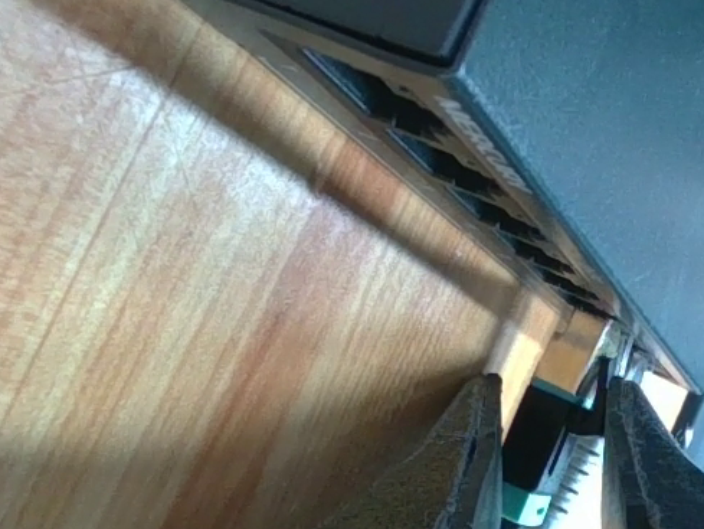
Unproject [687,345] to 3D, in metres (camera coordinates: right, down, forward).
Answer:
(0.055, 0.013, 0.145)

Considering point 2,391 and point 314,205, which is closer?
point 2,391

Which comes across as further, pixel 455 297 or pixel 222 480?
pixel 455 297

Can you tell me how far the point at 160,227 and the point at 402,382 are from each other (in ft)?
0.182

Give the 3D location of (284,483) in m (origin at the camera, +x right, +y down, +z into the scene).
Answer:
(-0.007, 0.025, 0.110)

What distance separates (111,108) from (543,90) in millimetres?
30

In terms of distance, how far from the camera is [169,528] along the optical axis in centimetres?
9.6

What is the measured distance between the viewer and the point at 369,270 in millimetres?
109

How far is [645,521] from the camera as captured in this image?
8.4 centimetres

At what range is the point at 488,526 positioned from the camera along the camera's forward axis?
9.4 centimetres

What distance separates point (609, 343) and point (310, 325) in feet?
0.196

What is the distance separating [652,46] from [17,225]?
5.4 cm

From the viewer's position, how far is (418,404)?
0.435 ft

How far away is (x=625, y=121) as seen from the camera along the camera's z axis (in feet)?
0.273

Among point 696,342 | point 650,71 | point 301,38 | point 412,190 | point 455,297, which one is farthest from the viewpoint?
point 696,342

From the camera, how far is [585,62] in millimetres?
71

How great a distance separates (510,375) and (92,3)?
0.111 meters

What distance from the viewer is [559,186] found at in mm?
75

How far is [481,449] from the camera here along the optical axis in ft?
0.355

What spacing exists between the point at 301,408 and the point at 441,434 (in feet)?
0.062

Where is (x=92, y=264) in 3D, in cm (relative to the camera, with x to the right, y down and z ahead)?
(-1.9, 0.0, 7.5)

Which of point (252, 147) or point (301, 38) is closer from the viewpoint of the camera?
point (301, 38)

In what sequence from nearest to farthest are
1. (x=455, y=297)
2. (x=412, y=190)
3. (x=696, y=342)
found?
(x=412, y=190)
(x=455, y=297)
(x=696, y=342)
